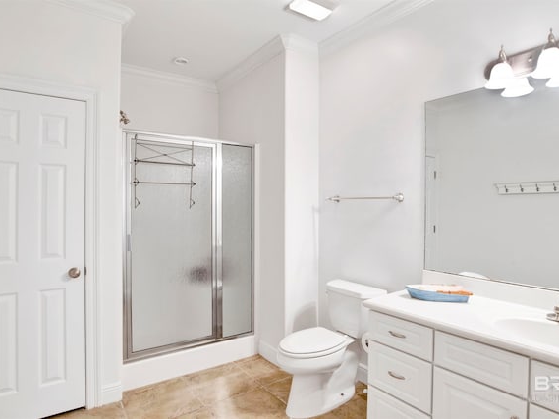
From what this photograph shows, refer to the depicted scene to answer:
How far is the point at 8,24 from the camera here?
1.99 m

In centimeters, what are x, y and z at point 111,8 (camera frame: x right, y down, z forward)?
(-109, -131, 226)

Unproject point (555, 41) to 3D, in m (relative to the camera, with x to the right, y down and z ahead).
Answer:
(1.27, -0.77, 1.55)

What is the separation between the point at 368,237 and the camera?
2459 millimetres

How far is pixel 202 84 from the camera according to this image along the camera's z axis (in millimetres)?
3708

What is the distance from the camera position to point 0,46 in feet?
6.47

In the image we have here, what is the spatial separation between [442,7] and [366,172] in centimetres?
109

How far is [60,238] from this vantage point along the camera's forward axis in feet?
7.06

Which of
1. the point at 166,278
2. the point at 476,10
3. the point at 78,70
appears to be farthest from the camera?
the point at 166,278

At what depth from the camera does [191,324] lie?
9.13 ft

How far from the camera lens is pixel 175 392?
7.95 ft

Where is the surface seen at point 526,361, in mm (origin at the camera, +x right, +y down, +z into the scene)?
(874, 539, 1197)

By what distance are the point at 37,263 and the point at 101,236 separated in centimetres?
37

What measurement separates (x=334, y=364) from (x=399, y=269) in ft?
2.42

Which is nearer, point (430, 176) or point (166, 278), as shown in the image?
point (430, 176)

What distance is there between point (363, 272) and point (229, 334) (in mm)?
1298

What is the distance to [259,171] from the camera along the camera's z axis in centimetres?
308

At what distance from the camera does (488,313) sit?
1.57 m

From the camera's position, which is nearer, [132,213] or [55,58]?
[55,58]

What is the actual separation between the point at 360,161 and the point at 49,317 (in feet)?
7.48

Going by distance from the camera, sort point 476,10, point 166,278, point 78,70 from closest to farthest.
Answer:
point 476,10
point 78,70
point 166,278

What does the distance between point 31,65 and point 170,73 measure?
1577mm
